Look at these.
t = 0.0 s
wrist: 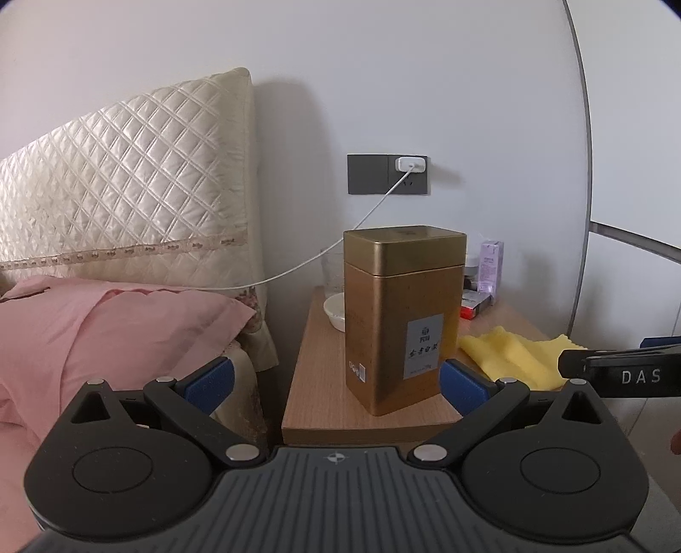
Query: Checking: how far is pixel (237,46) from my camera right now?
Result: It's 565mm away.
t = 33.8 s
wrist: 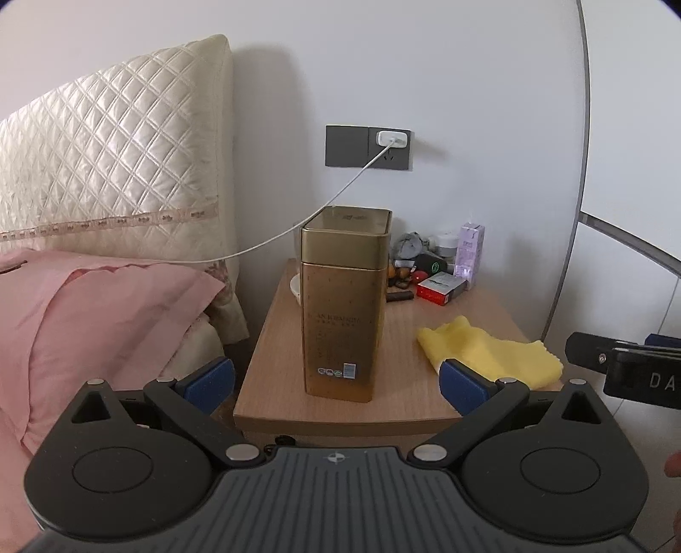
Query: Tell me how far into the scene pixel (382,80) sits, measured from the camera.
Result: 555mm.
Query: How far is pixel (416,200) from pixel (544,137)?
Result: Around 365mm.
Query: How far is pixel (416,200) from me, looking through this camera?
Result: The camera is 652mm from pixel (416,200).
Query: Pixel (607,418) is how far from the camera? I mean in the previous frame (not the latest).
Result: That's 61mm.
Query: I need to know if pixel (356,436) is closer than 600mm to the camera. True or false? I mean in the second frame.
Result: True
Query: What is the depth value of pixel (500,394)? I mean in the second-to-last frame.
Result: Estimated at 85mm.
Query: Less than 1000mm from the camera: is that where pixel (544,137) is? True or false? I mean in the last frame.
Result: True
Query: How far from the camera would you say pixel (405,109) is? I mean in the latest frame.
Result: It's about 579mm away.
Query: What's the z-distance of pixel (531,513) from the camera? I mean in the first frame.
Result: About 39mm.
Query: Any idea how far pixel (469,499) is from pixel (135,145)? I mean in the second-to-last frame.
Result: Around 725mm.
